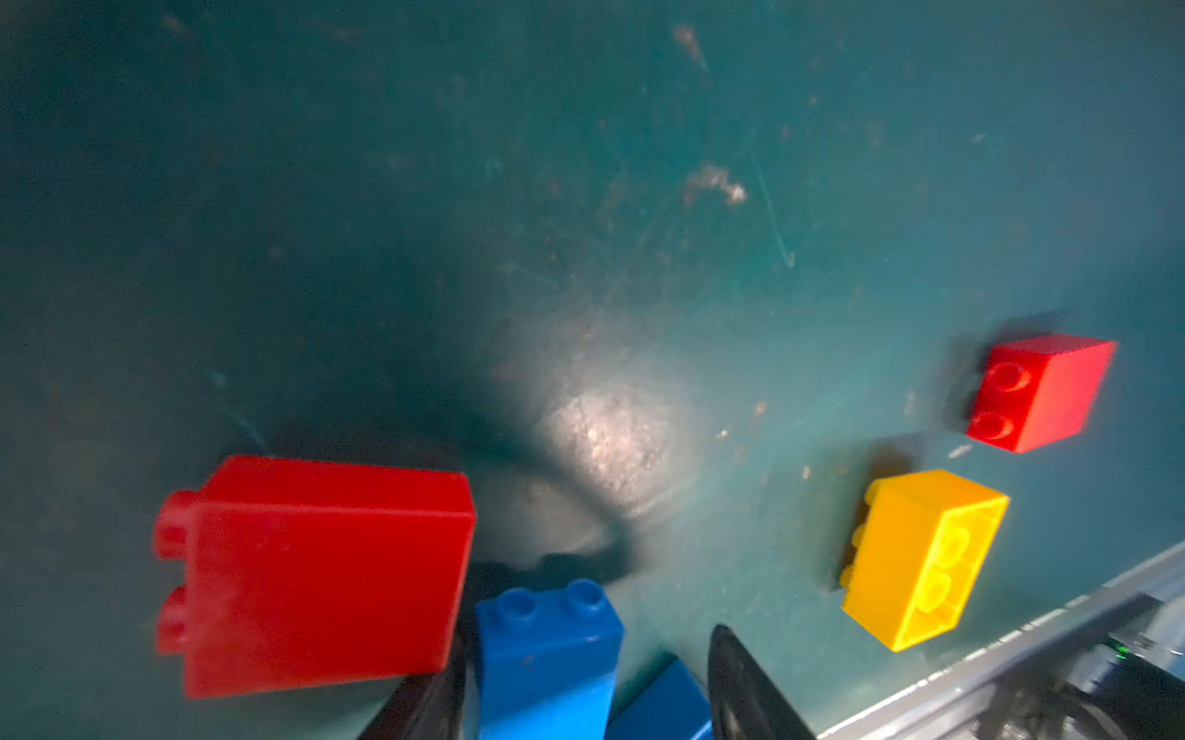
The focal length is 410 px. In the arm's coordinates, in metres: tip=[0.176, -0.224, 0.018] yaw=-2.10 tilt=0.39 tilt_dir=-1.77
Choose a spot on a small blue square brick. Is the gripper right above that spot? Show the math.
Small blue square brick: at (548, 646)
Going straight down, the gripper lands at: (583, 634)
Offset right in the picture ≈ -0.010 m
Offset up in the picture ≈ 0.007 m, after correcting for the viewing angle (in raw pixels, the point is below the landing spot)
Picture right, in the arm's axes = (cos(yaw), sin(yaw)) = (cos(-2.10), sin(-2.10)) = (-0.505, -0.863)
Picture up, in the arm's axes = (-sin(yaw), cos(yaw)) = (0.863, -0.505)
Move = offset right × picture right + offset up × picture up = -0.010 × (-0.505, -0.863) + 0.007 × (0.863, -0.505) = (0.011, 0.005) m
Goal = tip + move = (0.176, -0.224) + (0.011, 0.005) = (0.187, -0.219) m
Distance to move = √(0.011² + 0.005²) = 0.012 m
Lined up (within 0.02 m)? 0.012 < 0.02, so yes
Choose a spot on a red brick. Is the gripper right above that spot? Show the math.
Red brick: at (313, 577)
Going straight down, the gripper lands at: (583, 634)
Offset right in the picture ≈ -0.046 m
Offset up in the picture ≈ 0.033 m
Picture right, in the arm's axes = (cos(yaw), sin(yaw)) = (cos(-2.10), sin(-2.10)) = (-0.505, -0.863)
Picture up, in the arm's axes = (-sin(yaw), cos(yaw)) = (0.863, -0.505)
Move = offset right × picture right + offset up × picture up = -0.046 × (-0.505, -0.863) + 0.033 × (0.863, -0.505) = (0.052, 0.023) m
Goal = tip + move = (0.176, -0.224) + (0.052, 0.023) = (0.228, -0.201) m
Distance to move = √(0.052² + 0.023²) = 0.057 m
Lined up (within 0.02 m)? 0.057 ≥ 0.02, so no
